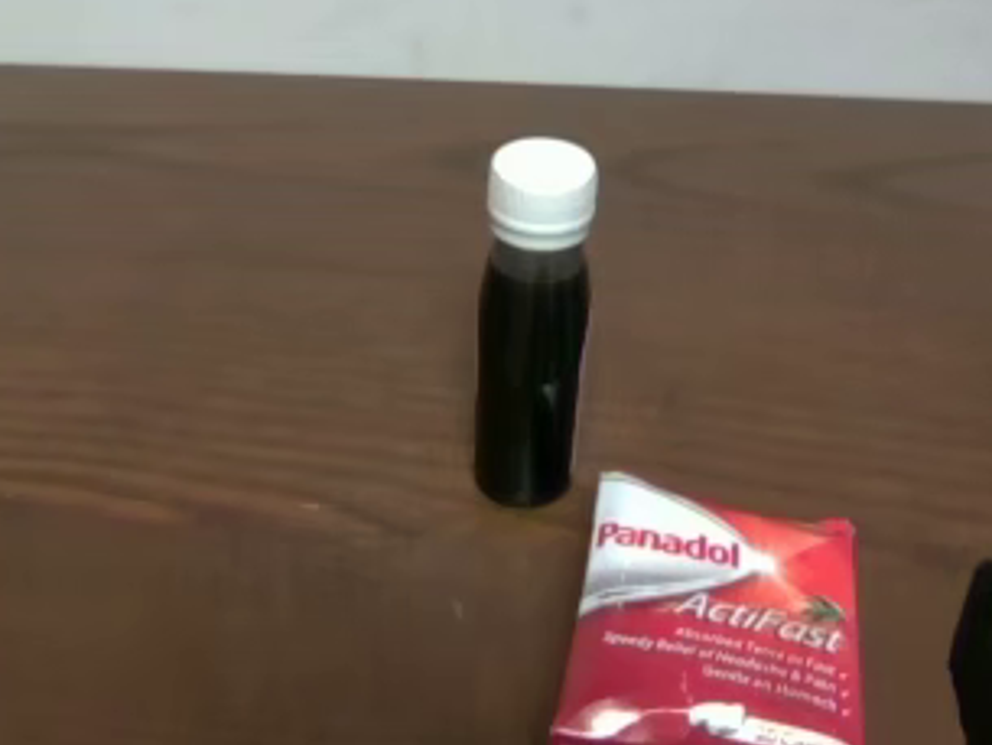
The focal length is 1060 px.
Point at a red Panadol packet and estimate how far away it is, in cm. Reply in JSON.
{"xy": [707, 720], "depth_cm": 23.3}
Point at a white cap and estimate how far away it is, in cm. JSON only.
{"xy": [541, 167], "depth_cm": 28.9}
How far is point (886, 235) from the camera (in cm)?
47.5
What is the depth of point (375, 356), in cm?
40.0
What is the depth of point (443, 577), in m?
0.31
